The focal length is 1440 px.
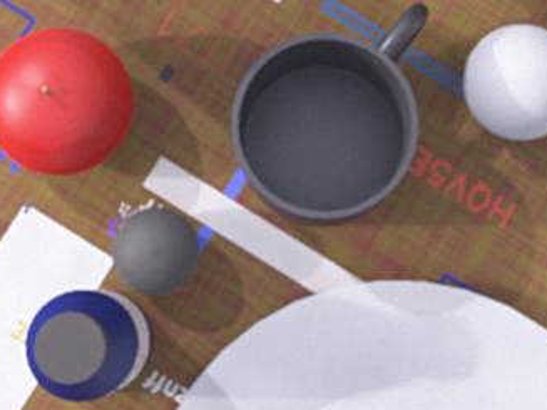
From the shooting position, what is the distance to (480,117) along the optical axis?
0.69 meters

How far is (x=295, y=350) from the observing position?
2.329 ft

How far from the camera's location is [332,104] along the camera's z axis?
725mm

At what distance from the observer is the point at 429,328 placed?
0.71 m

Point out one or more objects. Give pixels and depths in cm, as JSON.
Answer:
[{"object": "ball", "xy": [521, 82], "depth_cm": 67.2}, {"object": "bottle", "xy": [87, 343], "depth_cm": 62.1}, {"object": "mug", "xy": [328, 123], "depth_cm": 72.5}]
